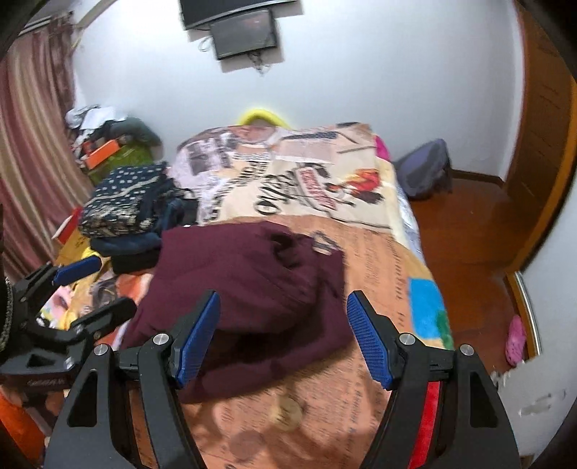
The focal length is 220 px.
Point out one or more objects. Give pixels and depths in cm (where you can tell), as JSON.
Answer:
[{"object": "door", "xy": [541, 126]}, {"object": "curtain", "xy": [29, 152]}, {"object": "grey bag", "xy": [426, 170], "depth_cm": 110.8}, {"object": "large maroon garment", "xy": [249, 285]}, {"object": "printed bedspread", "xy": [310, 188], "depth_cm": 55.4}]

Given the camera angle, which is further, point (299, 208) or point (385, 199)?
point (385, 199)

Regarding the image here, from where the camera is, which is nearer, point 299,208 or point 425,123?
point 299,208

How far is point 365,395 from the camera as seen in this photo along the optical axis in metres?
0.18

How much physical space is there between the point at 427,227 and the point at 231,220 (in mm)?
1146

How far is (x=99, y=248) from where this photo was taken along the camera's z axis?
40.2 centimetres

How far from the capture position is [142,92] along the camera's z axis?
1209 millimetres

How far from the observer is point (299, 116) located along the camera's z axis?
52.32 inches

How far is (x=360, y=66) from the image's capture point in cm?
100.0

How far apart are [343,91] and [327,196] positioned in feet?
3.60

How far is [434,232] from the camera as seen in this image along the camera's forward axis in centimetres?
104.1

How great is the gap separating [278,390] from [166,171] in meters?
0.56

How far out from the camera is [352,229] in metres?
0.36

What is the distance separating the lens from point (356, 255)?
1.037 ft

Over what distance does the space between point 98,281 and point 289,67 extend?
1459 millimetres

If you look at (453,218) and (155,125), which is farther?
(155,125)

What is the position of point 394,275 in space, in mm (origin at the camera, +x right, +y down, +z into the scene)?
(171, 54, 298)

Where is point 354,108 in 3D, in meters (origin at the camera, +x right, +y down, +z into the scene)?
(0.491, -0.865, 1.221)
